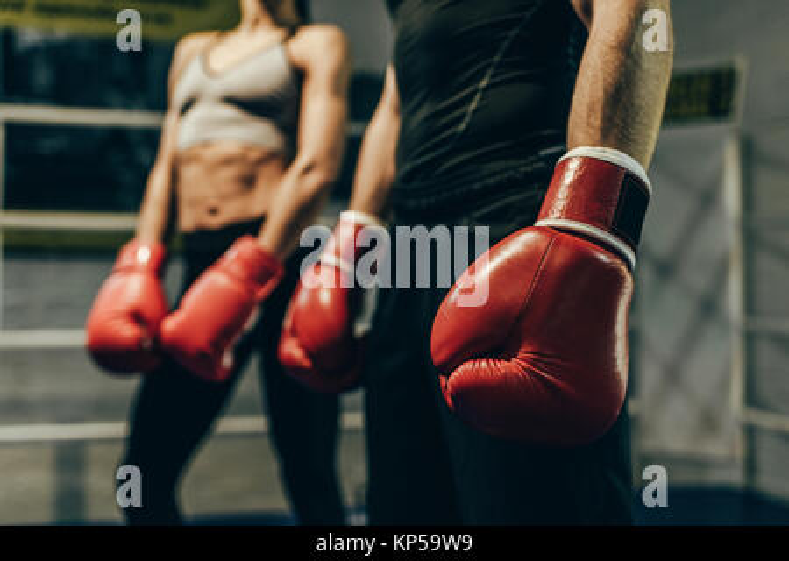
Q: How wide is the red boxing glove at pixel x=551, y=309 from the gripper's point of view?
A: Roughly 0.6 ft
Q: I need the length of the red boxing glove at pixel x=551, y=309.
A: Roughly 1.1 ft
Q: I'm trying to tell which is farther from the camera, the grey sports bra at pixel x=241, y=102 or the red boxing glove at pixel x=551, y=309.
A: The grey sports bra
